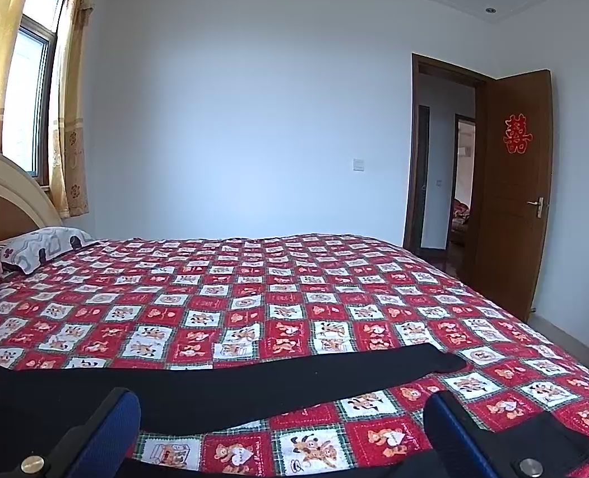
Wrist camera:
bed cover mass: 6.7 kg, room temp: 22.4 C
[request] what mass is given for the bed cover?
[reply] The bed cover's mass is given as 6.7 kg.
[request] Along the viewing direction, how far away is the door at pixel <518, 187>? Report lengths in cm.
[reply] 236
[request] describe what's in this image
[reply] A bedroom with a large bed under a patterned cover, black fabric lying on top, a window with curtains on the left and an open door on the right.
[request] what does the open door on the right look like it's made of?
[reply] It looks like wood.
[request] I'd like to know the distance between the door at pixel <518, 187> and point <298, 188>. Report lengths in cm.
[reply] 179
[request] distance camera point <232, 199>
Report lengths in cm.
[reply] 254
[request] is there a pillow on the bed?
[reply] Yes, there's one at the left side of the bed.
